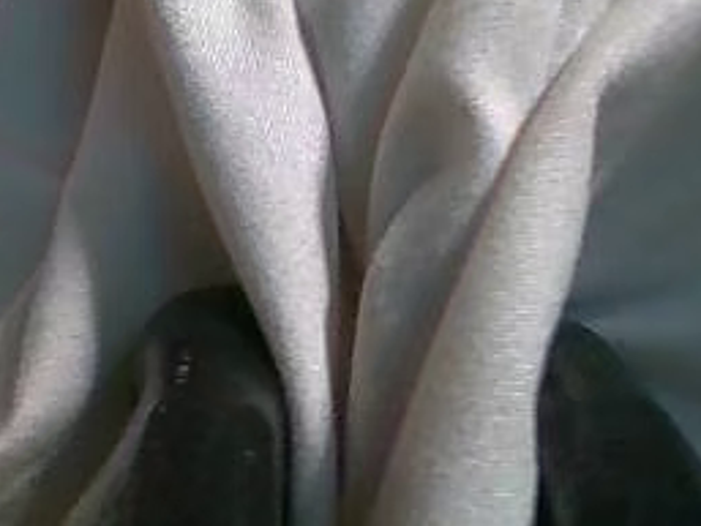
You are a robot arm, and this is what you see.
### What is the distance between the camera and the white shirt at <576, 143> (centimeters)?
roughly 8.1 centimeters

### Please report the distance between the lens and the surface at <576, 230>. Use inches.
roughly 3.1 inches

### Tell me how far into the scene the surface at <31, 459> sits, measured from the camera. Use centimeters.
roughly 9.0 centimeters

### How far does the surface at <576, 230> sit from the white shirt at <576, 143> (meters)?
roughly 0.006 meters

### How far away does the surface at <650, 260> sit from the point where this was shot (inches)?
roughly 3.6 inches

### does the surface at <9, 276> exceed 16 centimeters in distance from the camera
no

